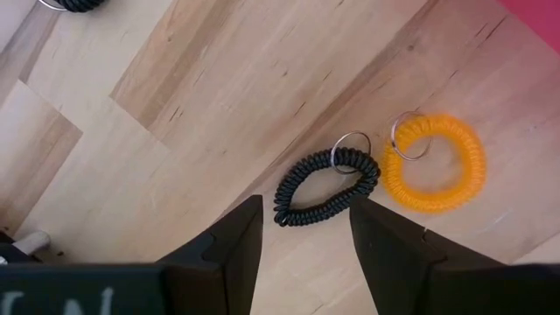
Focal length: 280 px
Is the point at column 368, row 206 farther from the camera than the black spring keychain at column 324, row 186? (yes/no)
no
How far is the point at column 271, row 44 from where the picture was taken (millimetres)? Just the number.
144
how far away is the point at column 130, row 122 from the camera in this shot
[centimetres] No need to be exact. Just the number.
16
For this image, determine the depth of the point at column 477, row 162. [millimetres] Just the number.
142
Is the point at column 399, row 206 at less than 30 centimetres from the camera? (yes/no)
yes
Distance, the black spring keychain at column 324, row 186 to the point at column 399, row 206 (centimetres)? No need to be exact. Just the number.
4
